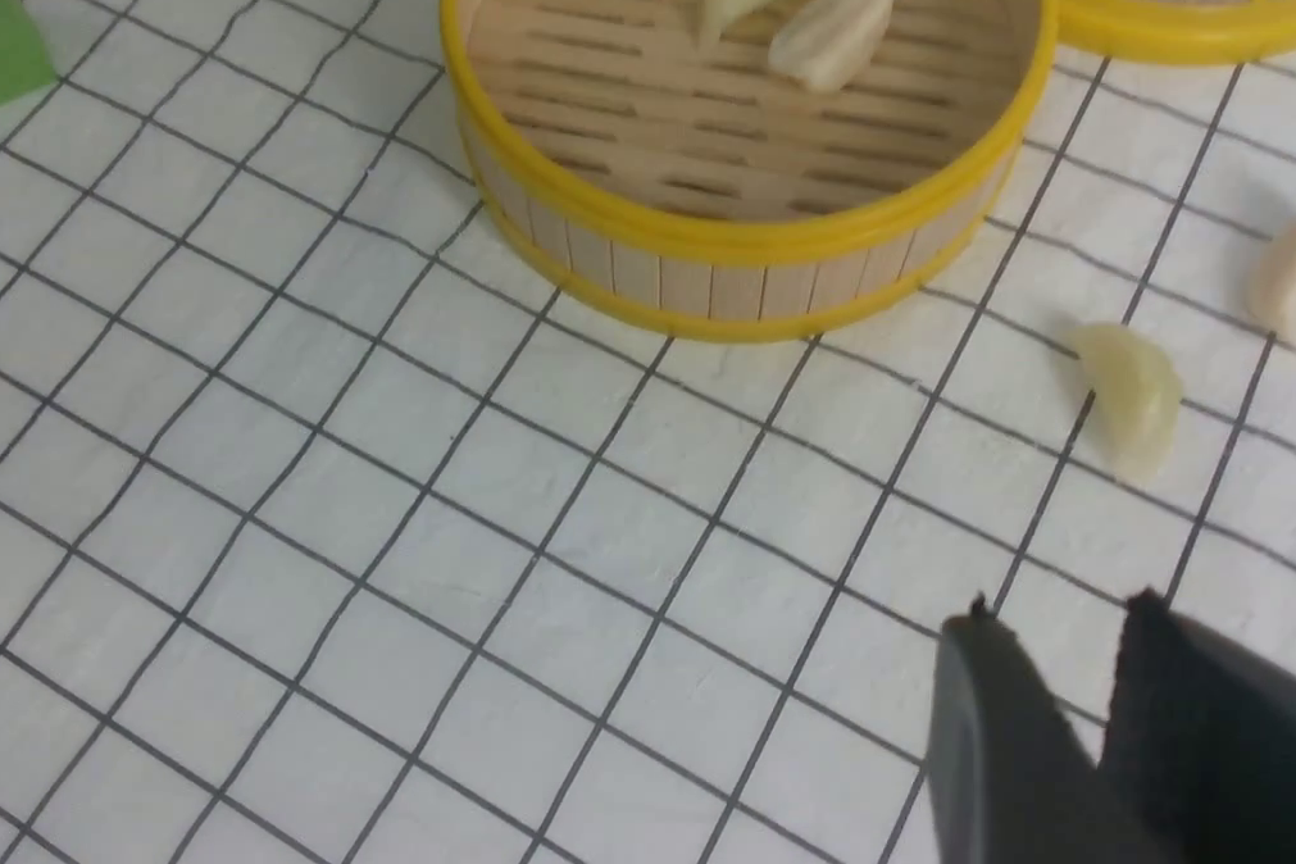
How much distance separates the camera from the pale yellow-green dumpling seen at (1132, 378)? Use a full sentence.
From the lens, the pale yellow-green dumpling seen at (1132, 378) is about 403 mm away.
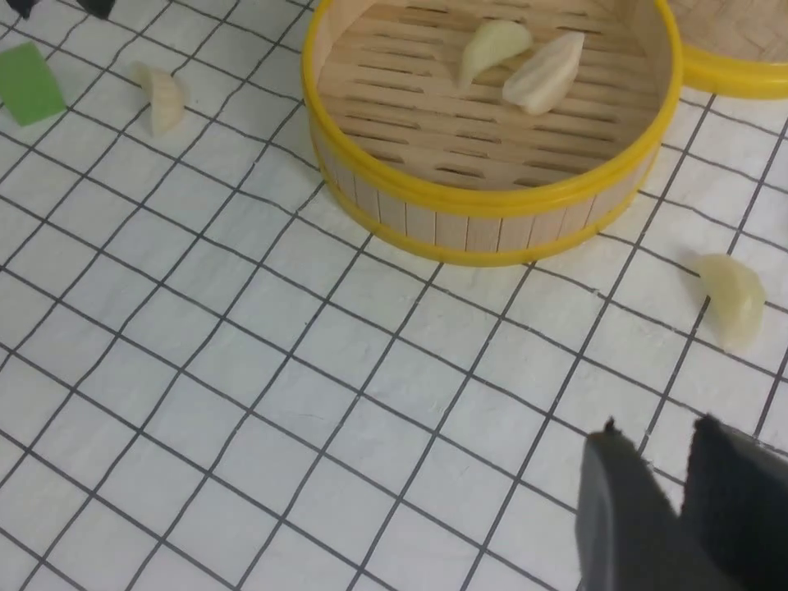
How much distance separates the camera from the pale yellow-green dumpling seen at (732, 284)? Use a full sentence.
From the lens, the pale yellow-green dumpling seen at (732, 284) is about 412 mm away.
